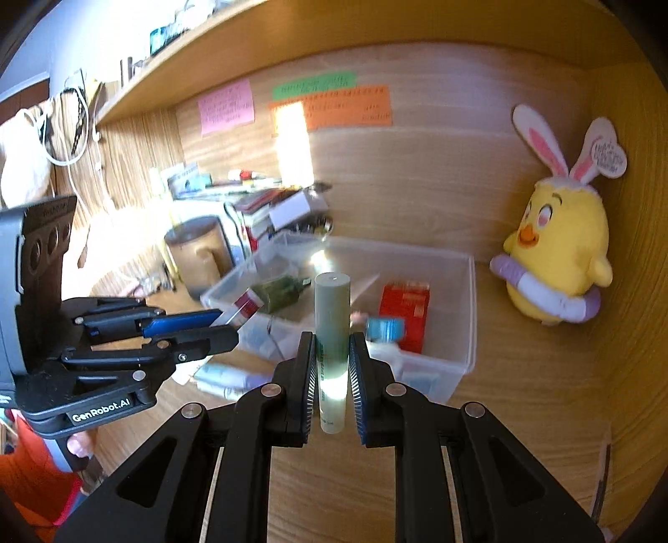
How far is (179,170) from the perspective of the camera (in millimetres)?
437

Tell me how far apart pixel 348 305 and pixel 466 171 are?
32.3 centimetres

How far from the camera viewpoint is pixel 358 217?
42.6 cm

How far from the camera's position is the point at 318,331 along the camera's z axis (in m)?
0.112

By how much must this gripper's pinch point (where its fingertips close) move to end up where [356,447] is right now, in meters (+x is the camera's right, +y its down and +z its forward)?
(0.021, 0.105, 0.049)

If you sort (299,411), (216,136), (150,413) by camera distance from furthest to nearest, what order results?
1. (216,136)
2. (150,413)
3. (299,411)

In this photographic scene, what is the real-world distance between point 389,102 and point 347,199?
0.573 feet

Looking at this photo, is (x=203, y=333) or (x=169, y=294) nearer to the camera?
(x=203, y=333)

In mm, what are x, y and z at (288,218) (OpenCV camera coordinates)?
(-63, -89, 388)

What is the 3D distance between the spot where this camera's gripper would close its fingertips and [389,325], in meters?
0.128

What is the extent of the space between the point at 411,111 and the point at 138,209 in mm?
533

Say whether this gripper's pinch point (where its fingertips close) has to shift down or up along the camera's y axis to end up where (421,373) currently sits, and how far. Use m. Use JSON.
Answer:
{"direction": "down", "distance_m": 0.034}

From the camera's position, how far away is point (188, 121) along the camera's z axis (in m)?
0.431

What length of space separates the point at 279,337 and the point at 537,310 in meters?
0.277

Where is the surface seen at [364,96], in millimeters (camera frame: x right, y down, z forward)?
(51, -263, 308)

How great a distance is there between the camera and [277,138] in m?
0.399

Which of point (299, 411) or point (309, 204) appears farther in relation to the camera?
point (309, 204)

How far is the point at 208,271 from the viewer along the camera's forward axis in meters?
0.337

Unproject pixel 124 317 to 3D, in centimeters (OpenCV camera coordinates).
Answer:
(-13.9, 2.8, 13.3)

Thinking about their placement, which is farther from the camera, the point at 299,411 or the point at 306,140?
the point at 306,140

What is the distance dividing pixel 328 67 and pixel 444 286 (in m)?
0.357

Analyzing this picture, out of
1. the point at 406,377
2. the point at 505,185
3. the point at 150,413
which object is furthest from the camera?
the point at 505,185

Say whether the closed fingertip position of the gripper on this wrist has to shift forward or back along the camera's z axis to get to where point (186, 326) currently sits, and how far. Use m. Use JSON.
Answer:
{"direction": "forward", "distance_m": 0.021}

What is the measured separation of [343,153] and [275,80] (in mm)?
179

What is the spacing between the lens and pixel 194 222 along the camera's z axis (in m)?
0.352

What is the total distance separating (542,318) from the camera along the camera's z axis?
22.5cm

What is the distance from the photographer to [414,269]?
30.0cm
